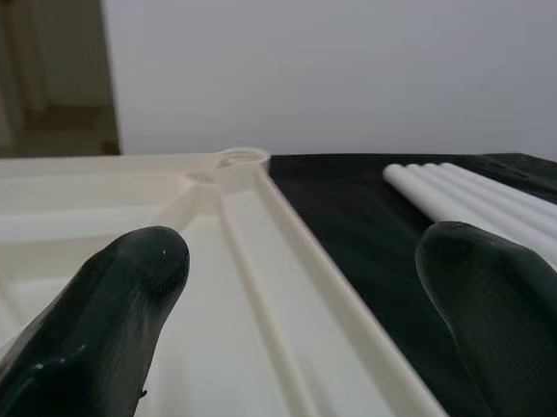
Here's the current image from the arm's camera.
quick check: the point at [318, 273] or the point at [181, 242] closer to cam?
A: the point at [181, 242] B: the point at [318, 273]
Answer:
A
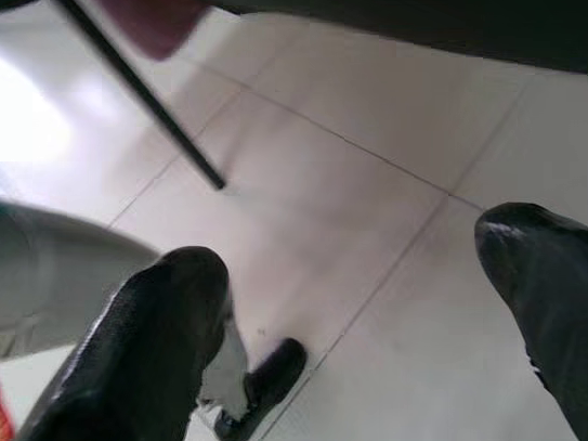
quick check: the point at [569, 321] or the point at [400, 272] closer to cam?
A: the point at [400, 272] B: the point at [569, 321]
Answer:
B
